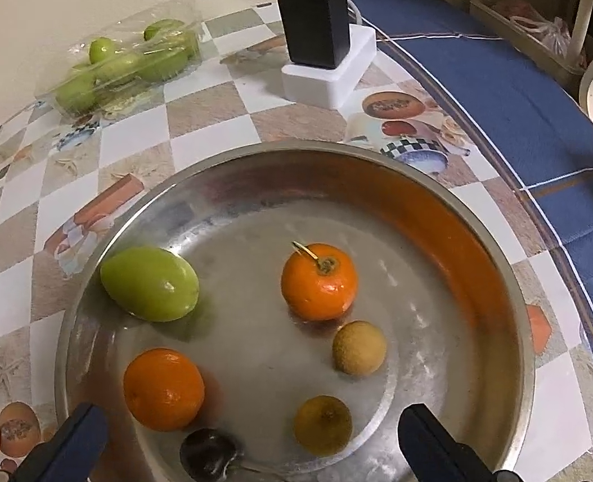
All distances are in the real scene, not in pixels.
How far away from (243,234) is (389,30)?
1.048ft

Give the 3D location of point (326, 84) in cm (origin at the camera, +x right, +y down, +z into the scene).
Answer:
(2.5, -12.1, 24.5)

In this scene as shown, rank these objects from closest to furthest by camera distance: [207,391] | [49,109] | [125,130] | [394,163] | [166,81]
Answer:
[207,391], [394,163], [125,130], [166,81], [49,109]

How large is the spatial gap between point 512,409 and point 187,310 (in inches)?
6.48

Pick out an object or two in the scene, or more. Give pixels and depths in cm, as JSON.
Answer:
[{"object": "steel bowl", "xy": [494, 281], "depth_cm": 14.9}, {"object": "green mango", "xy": [149, 284], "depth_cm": 15.7}, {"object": "dark plum", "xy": [208, 455], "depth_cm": 12.7}, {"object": "white block", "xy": [334, 86], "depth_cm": 24.6}]

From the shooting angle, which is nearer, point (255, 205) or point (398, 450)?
point (398, 450)

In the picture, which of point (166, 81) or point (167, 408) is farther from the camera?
point (166, 81)

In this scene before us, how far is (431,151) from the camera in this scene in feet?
0.764

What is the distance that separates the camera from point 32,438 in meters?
0.146

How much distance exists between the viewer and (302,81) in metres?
0.253

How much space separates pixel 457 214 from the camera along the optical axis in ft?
0.542

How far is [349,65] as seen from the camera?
252mm

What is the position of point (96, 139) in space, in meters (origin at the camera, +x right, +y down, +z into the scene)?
(-0.184, -0.106, 0.281)

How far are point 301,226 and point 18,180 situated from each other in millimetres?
304

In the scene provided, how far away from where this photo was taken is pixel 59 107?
29.2 centimetres

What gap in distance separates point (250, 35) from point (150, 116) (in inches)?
6.51

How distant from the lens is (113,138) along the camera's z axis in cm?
27.7

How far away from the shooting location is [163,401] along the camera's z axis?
0.425 feet
